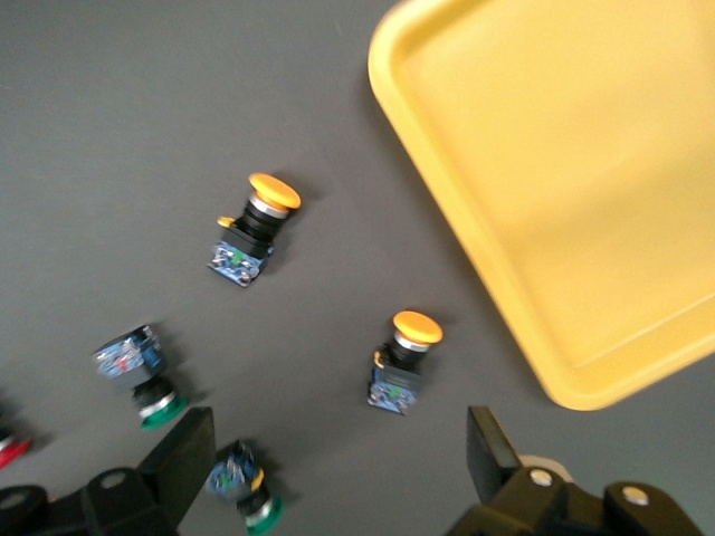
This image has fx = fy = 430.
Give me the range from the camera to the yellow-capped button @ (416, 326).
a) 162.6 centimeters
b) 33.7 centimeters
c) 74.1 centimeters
b) 33.7 centimeters
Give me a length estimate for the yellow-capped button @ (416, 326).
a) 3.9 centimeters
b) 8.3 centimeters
a) 3.9 centimeters
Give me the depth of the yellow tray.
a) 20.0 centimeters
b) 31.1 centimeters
b) 31.1 centimeters
